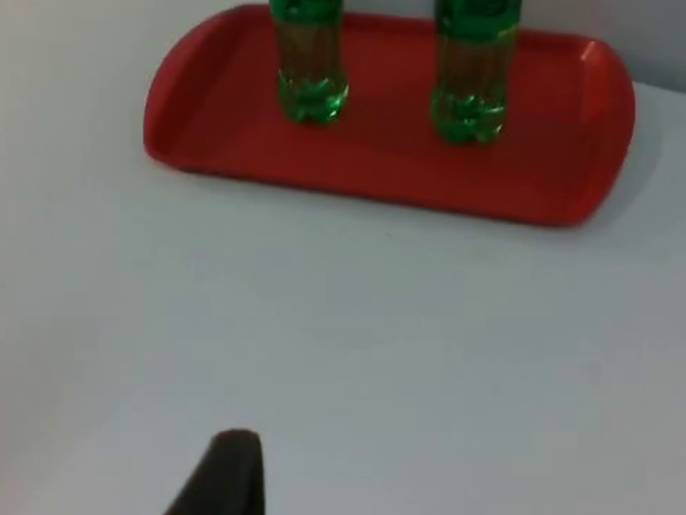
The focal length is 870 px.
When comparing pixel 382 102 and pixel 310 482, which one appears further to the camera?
pixel 382 102

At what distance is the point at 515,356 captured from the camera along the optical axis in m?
0.543

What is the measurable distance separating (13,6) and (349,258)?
0.512m

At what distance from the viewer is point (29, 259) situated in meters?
0.611

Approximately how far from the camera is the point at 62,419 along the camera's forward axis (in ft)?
1.679

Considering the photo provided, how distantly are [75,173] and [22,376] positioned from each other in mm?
204

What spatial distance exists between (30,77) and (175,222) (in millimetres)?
259

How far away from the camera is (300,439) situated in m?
0.500

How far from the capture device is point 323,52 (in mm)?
680

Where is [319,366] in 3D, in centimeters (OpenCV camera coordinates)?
(-1.5, 6.8, 53.9)

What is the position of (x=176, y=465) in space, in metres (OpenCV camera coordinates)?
(-0.094, 0.117, 0.488)

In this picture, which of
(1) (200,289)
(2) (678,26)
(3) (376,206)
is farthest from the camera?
(2) (678,26)

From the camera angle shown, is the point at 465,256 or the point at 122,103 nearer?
the point at 465,256

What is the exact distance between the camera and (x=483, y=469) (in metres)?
0.486

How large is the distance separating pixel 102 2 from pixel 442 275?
51.2cm

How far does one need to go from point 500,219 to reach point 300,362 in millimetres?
192

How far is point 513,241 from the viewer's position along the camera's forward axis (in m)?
0.619

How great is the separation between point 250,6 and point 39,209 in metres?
0.310

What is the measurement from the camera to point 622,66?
2.381 feet

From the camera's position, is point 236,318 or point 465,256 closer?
point 236,318

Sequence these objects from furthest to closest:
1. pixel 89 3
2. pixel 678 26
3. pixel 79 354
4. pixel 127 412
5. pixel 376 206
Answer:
pixel 89 3 → pixel 678 26 → pixel 376 206 → pixel 79 354 → pixel 127 412

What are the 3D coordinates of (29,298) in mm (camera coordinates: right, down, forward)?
(-213, 28, 584)

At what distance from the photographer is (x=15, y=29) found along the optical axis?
0.854 m
